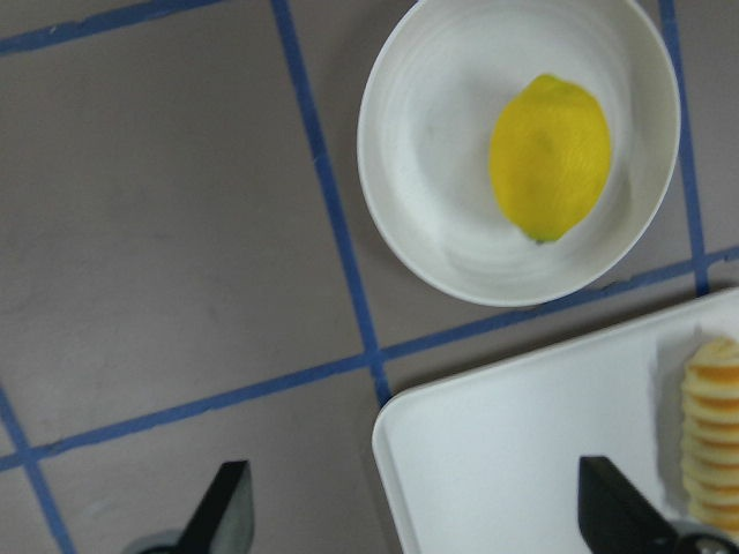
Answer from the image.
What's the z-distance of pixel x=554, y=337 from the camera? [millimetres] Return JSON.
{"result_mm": 374}
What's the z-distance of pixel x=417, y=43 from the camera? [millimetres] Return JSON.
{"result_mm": 314}
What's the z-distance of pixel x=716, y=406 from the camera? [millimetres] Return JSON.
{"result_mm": 357}
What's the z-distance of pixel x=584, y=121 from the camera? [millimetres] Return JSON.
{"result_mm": 278}
